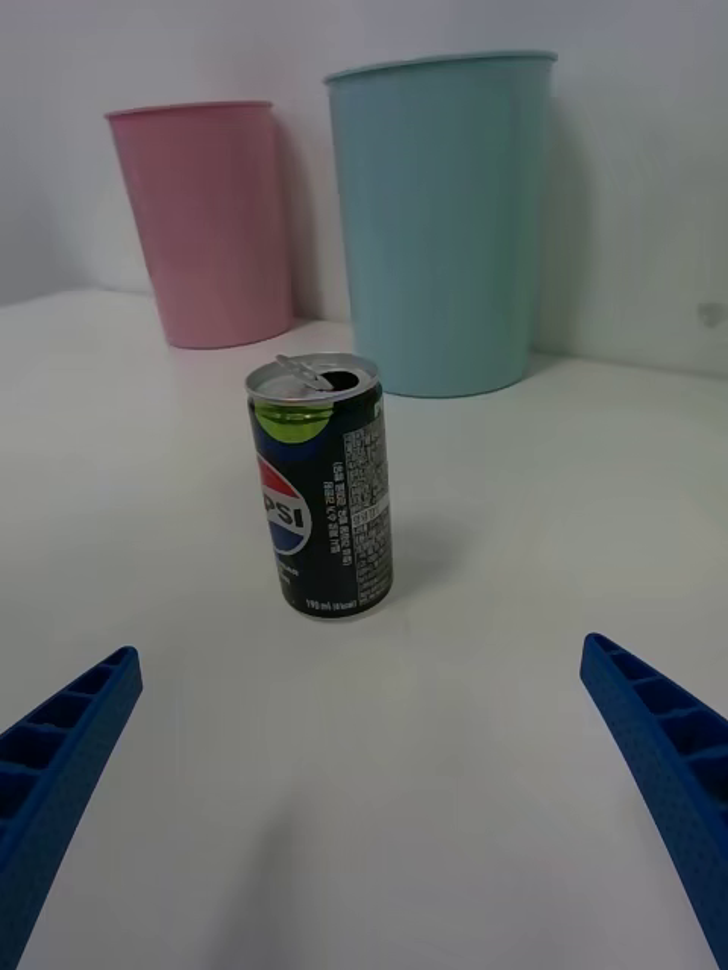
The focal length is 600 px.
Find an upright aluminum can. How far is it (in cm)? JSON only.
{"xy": [322, 485], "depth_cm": 22.5}
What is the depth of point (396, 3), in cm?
49.6
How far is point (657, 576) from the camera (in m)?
0.27
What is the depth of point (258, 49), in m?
0.60
